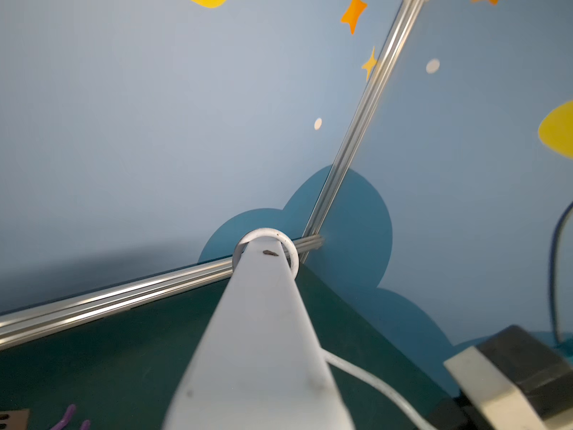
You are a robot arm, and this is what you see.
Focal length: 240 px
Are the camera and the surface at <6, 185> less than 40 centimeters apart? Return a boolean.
True
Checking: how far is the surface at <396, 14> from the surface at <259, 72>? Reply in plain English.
A straight line from the surface at <396, 14> to the surface at <259, 72> would be 0.391 meters long.
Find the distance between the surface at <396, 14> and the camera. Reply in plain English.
The depth of the surface at <396, 14> is 0.591 meters.
